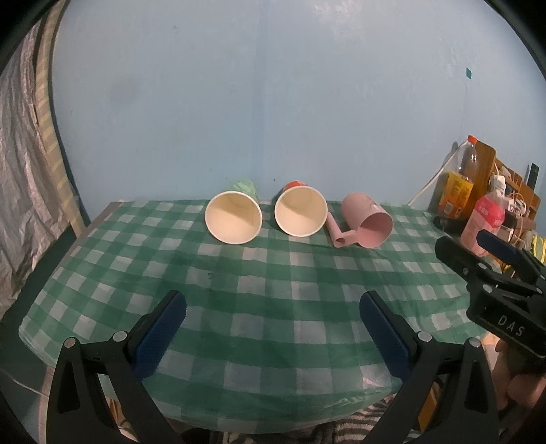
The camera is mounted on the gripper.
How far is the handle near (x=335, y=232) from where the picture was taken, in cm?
approx. 34.5 cm
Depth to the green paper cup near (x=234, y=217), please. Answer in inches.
approx. 14.3 in
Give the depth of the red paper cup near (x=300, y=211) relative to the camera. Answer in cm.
approx. 38.1 cm
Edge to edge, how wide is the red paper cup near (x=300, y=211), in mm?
approx. 91 mm
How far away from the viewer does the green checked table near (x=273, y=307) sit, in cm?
approx. 23.5 cm
